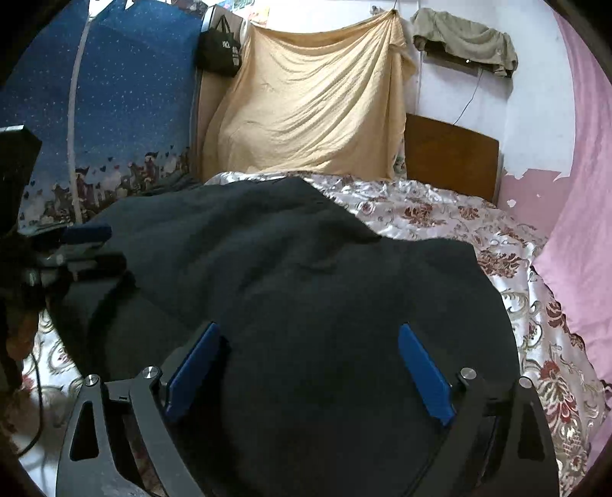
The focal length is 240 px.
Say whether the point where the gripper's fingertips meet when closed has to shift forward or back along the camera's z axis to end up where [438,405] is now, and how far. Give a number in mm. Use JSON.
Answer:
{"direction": "back", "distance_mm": 67}

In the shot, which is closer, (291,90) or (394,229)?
(394,229)

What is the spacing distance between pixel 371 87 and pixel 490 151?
2.967ft

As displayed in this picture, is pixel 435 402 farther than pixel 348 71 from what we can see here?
No

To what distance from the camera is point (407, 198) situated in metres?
1.024

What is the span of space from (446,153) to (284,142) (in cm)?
104.4

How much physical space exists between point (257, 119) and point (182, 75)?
0.526 m

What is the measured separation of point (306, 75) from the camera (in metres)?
1.178

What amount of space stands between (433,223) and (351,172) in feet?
2.335

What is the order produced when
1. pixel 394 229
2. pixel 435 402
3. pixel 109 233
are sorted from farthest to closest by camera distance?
1. pixel 394 229
2. pixel 109 233
3. pixel 435 402

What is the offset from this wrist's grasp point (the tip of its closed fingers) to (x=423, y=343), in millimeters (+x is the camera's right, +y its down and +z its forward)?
(50, 0, -39)

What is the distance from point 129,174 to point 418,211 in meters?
1.154

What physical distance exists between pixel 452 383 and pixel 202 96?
5.277ft

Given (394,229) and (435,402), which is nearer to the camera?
(435,402)

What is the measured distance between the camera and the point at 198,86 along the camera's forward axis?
101.6 centimetres

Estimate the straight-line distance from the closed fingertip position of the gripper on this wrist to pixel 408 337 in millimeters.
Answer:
55

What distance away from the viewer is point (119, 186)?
28.52 inches

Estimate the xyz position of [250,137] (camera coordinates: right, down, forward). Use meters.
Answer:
(-0.302, -0.653, 1.108)

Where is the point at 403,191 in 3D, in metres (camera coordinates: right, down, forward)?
(0.524, -0.372, 1.167)

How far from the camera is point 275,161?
3.683 ft

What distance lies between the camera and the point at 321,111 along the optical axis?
1137mm

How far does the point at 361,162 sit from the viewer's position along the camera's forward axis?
124.7cm

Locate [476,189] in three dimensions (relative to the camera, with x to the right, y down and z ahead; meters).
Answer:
(1.134, -0.470, 1.235)

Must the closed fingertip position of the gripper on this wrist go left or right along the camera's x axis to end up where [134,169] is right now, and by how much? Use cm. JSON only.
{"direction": "left", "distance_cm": 76.0}

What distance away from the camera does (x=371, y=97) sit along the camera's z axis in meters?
1.111

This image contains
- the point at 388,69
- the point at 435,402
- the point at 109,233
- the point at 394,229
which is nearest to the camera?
the point at 435,402

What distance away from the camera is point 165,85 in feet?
2.473
